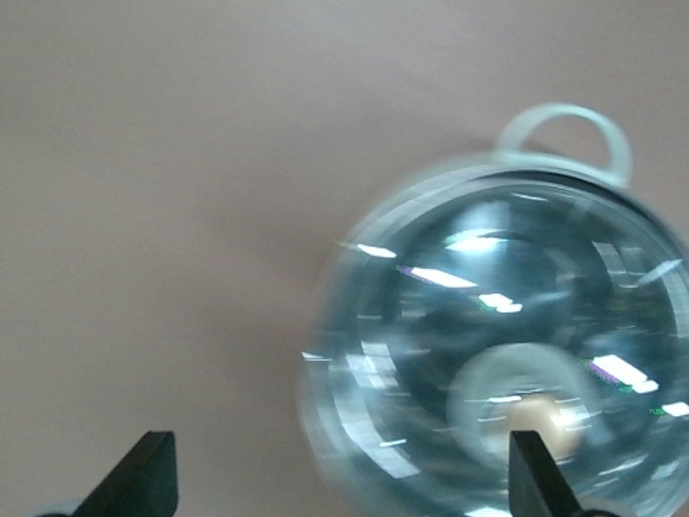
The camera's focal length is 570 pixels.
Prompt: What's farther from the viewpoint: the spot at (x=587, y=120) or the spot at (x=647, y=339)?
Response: The spot at (x=587, y=120)

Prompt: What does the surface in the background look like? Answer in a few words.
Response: A plain, smooth, greyish-brown surface

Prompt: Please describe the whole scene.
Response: A pale blue-green pot with a loop handle and a shiny, see-through lid sits on a plain greyish-brown surface, partly cut off at the right and bottom of the photo. The lid has a light-coloured knob and reflects several bright lights. Two dark gripper fingers show at the bottom edge, and the picture is blurred by motion.

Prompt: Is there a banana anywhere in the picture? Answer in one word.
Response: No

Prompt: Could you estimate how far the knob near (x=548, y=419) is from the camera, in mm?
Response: 290 millimeters

